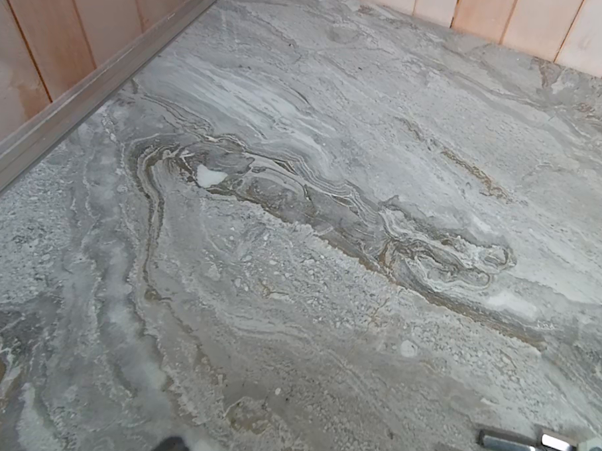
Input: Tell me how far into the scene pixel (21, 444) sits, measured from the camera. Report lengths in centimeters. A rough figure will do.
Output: about 25 centimeters
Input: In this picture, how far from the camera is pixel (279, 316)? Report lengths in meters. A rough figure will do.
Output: about 0.28 meters
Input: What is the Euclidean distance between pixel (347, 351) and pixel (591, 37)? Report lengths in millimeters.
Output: about 460 millimeters
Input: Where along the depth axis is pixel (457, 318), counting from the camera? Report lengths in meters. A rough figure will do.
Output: about 0.28 meters
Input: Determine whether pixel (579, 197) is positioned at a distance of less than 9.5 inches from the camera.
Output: no
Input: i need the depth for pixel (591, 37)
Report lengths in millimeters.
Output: about 457 millimeters
